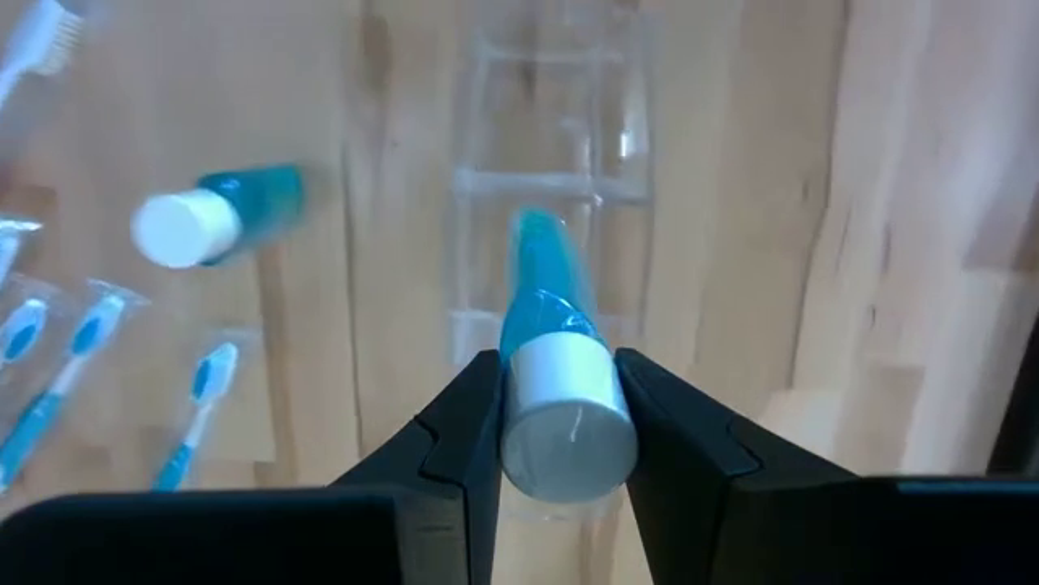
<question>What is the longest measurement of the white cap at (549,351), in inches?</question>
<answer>Best guess, 1.1 in.</answer>
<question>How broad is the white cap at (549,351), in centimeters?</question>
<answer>The white cap at (549,351): about 1.9 cm.</answer>
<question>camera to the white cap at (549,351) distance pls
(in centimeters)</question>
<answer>I'd say 9.3 cm.</answer>
